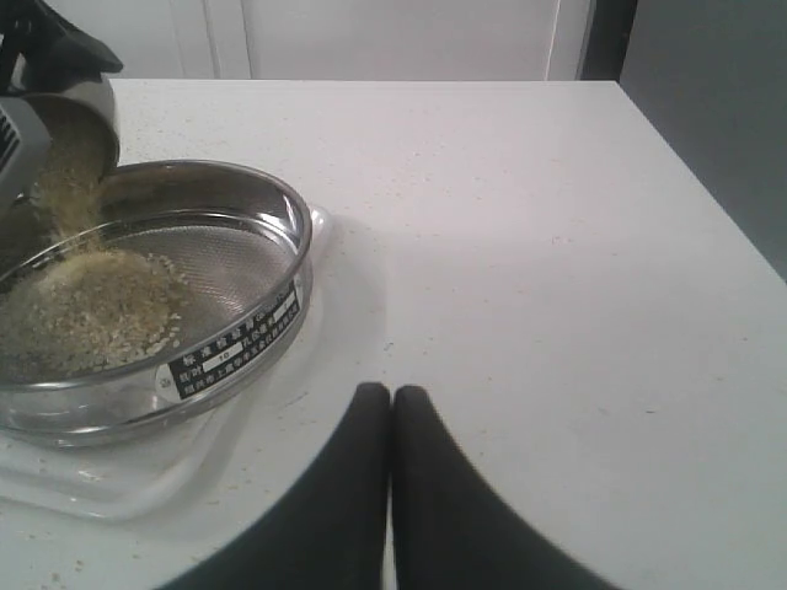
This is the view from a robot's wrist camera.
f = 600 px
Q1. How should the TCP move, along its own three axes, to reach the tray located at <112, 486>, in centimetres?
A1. 12.5 left / 11.9 down / 12.7 forward

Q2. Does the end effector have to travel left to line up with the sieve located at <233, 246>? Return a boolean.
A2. true

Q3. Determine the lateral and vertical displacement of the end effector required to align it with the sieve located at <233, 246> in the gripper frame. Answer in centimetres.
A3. 10.6 left / 6.1 down

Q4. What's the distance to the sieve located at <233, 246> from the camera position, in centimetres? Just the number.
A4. 42.2

